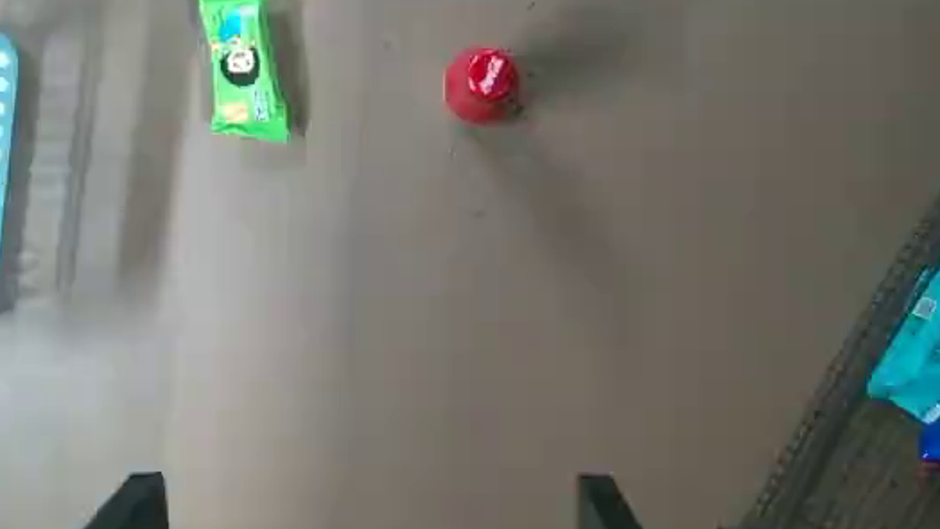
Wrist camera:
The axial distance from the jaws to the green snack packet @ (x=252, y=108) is 39 cm.
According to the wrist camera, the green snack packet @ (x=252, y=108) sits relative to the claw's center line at 11 cm up.
